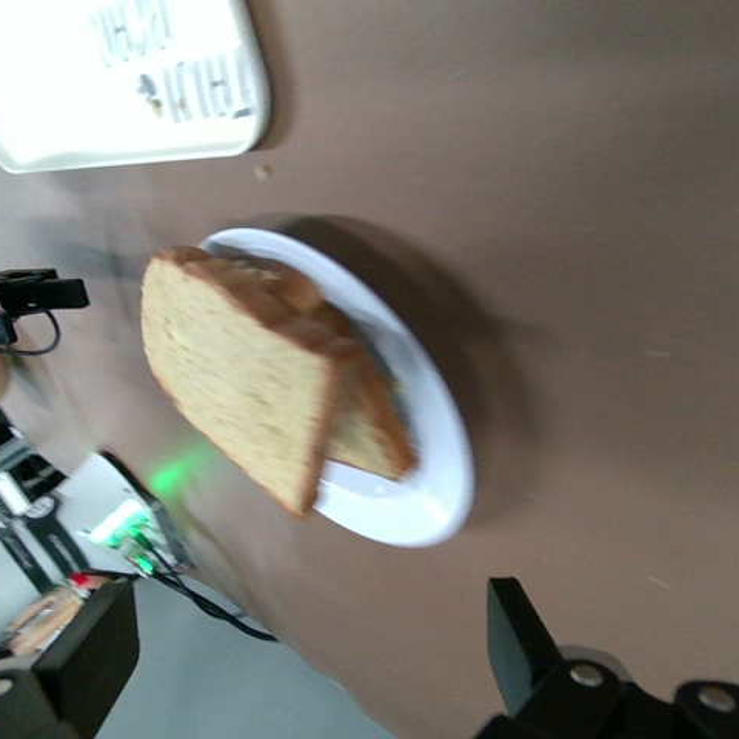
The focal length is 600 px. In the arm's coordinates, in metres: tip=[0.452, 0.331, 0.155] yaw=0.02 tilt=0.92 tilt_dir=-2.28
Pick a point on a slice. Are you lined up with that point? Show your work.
Slice: pixel (259, 376)
Where the gripper would land if it went straight down: (567, 322)
Error right in the image ≈ -0.113 m
Error up in the image ≈ -0.045 m
Image right, in the arm's axes = (cos(yaw), sin(yaw)) = (cos(0.02), sin(0.02)) = (1.000, 0.020)
Image up, in the arm's axes = (-sin(yaw), cos(yaw)) = (-0.020, 1.000)
Move = error right × image right + error up × image up = -0.113 × (1.000, 0.020) + (-0.045) × (-0.020, 1.000) = (-0.112, -0.047) m
New position = tip + move = (0.452, 0.331) + (-0.112, -0.047) = (0.340, 0.284) m
Distance to move = √((-0.112)² + (-0.047)²) = 0.121 m
Lined up (within 0.02 m)? 0.121 ≥ 0.02, so no
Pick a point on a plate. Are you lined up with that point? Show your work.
Plate: pixel (419, 508)
Where the gripper would land if it went straight down: (567, 322)
Error right in the image ≈ -0.042 m
Error up in the image ≈ -0.140 m
Image right, in the arm's axes = (cos(yaw), sin(yaw)) = (cos(0.02), sin(0.02)) = (1.000, 0.020)
Image up, in the arm's axes = (-sin(yaw), cos(yaw)) = (-0.020, 1.000)
Move = error right × image right + error up × image up = -0.042 × (1.000, 0.020) + (-0.140) × (-0.020, 1.000) = (-0.039, -0.141) m
New position = tip + move = (0.452, 0.331) + (-0.039, -0.141) = (0.413, 0.190) m
Distance to move = √((-0.039)² + (-0.141)²) = 0.146 m
Lined up (within 0.02 m)? 0.146 ≥ 0.02, so no
